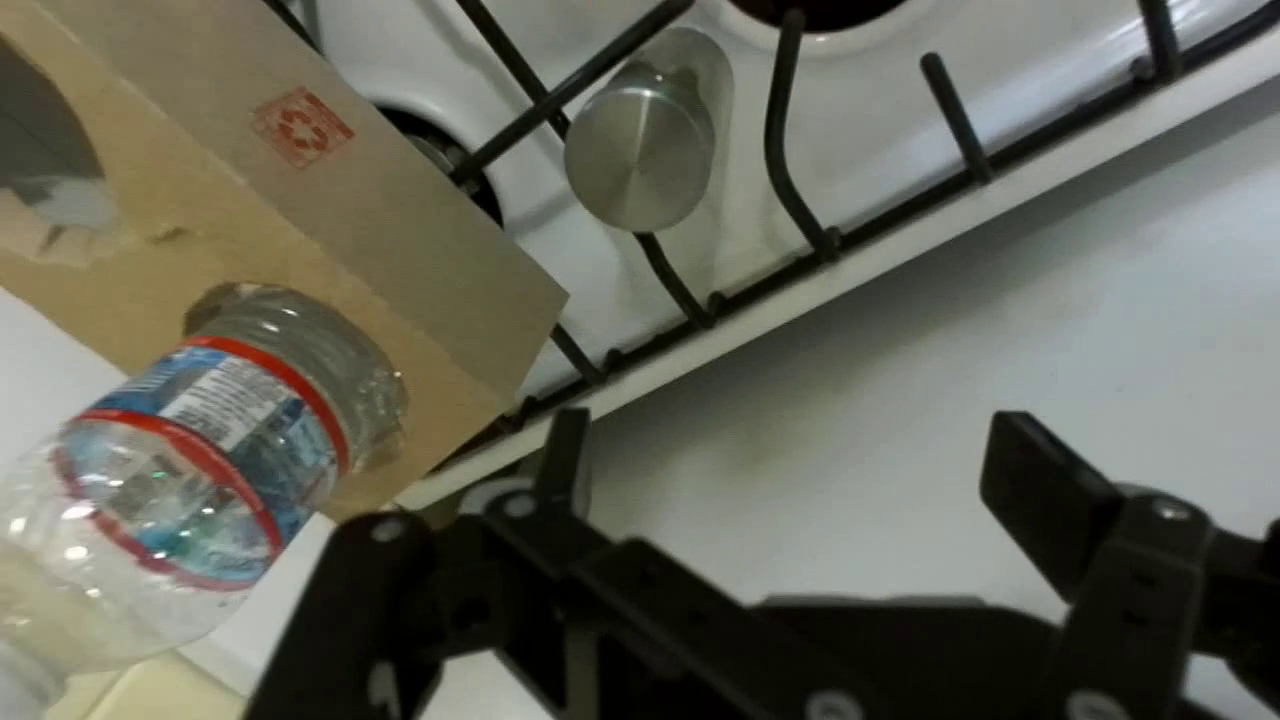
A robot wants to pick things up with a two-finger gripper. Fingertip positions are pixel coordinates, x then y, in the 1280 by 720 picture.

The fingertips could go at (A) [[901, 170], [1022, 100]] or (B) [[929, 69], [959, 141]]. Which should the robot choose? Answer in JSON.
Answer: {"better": "A", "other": "too_narrow"}

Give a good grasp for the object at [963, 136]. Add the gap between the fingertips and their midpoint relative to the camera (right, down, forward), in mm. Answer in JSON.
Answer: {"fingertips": [[906, 128], [985, 83]], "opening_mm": 28, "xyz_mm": [108, -92, 262]}

